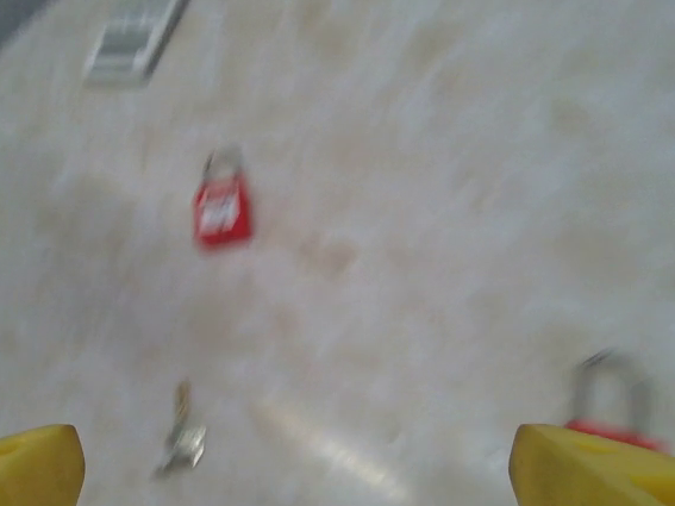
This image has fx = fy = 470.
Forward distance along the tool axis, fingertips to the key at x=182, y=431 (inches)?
Something like 6.0 inches.

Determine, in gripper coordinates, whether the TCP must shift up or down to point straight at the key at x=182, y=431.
It's down in the gripper's frame.

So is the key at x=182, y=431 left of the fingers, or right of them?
Should be left.

